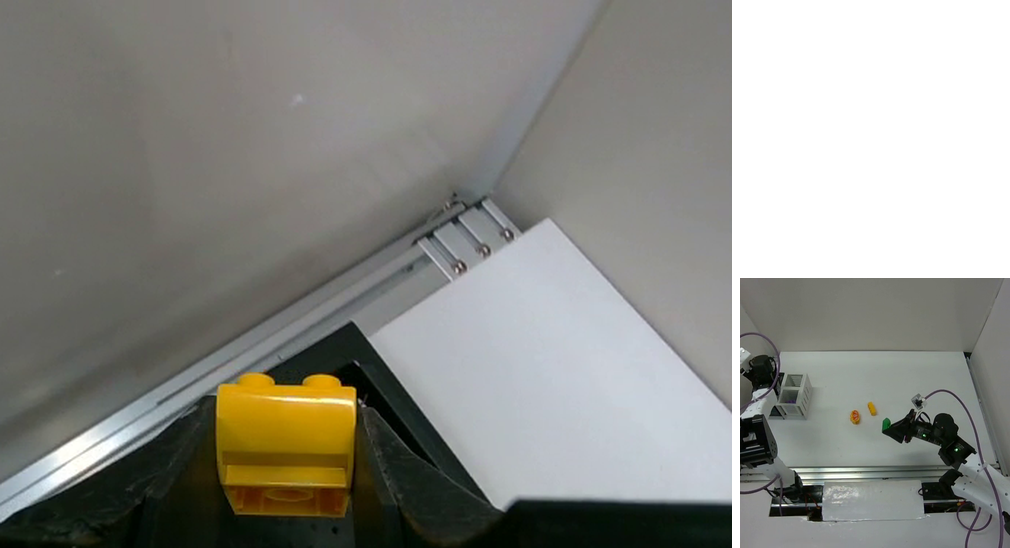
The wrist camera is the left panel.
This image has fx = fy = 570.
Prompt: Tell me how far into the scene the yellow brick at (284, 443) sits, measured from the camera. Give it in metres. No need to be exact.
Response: 0.13

